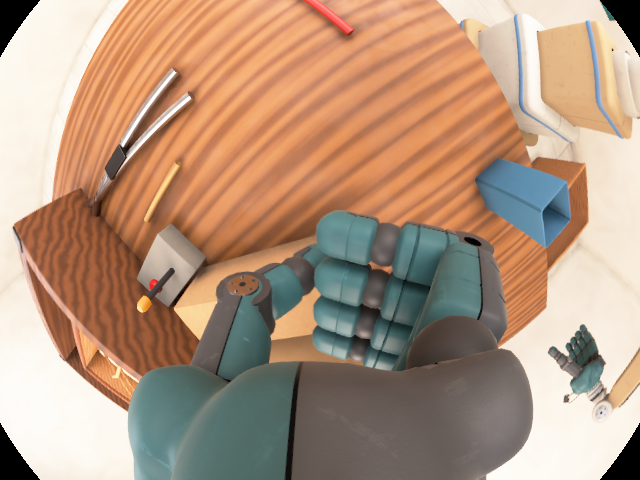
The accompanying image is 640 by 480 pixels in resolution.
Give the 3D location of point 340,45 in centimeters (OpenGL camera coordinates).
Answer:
(2.4, 22.6, -18.8)

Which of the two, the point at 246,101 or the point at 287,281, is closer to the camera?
the point at 287,281

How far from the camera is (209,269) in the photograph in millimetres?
311

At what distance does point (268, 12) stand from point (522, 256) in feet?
1.914

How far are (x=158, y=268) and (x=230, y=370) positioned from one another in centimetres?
30.9

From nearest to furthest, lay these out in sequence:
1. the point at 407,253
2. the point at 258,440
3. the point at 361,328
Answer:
the point at 258,440
the point at 407,253
the point at 361,328

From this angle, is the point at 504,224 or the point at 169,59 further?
the point at 504,224

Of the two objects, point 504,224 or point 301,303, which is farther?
point 504,224

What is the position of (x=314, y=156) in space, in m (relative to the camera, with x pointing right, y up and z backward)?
(-0.007, 0.100, -0.253)

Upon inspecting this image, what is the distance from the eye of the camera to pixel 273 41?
18.4cm

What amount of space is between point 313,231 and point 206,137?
191 millimetres

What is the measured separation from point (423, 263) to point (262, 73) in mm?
261

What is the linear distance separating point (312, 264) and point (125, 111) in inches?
14.51

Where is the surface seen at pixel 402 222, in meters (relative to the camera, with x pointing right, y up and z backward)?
(0.113, 0.024, -0.290)

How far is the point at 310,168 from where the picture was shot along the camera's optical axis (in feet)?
0.851

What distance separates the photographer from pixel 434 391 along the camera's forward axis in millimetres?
29

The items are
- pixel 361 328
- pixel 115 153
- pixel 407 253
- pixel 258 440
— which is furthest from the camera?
pixel 115 153

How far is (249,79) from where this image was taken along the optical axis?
20.7 cm

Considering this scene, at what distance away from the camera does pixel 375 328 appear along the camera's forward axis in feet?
0.401

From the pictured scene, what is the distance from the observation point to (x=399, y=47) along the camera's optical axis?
7.25 inches

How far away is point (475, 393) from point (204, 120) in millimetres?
321

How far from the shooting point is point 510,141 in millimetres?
224

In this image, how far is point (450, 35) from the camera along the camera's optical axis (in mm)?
165
